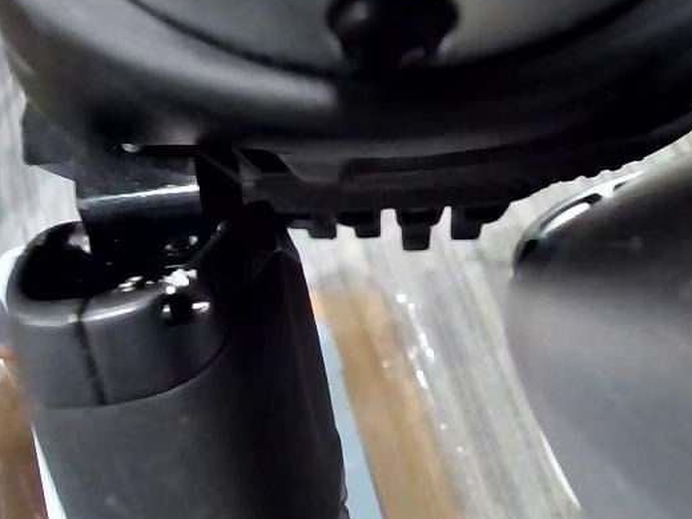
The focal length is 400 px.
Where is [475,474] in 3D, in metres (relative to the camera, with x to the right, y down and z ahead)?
(0.211, 0.350, 0.649)

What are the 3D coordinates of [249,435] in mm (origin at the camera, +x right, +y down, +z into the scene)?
(-14, 26, 60)

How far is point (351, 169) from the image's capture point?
6.6cm

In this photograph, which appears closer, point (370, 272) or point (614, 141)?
point (614, 141)

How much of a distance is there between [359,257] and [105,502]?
0.649 meters

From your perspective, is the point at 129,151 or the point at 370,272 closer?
the point at 129,151

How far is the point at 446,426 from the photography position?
2.179ft

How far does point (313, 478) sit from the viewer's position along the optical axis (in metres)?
0.073

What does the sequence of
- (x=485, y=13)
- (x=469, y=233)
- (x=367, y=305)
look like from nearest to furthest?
(x=485, y=13) < (x=469, y=233) < (x=367, y=305)

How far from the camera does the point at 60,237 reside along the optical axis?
0.063 m

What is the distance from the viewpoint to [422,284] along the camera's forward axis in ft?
2.188

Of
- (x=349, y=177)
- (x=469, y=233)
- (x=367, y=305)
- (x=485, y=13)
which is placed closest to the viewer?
(x=485, y=13)

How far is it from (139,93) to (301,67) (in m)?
0.021

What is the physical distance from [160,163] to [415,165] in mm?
40

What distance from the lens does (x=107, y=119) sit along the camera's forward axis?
0.056 metres

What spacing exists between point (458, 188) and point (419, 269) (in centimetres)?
60.6

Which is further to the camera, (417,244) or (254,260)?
(417,244)

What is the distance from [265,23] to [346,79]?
11mm

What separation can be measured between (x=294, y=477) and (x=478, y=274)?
0.601 m

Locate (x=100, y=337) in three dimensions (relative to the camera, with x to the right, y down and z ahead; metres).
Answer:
(-0.031, 0.010, 0.051)

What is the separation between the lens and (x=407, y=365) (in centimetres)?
68.5

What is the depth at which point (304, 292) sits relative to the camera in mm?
79

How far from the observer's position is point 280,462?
0.212 feet
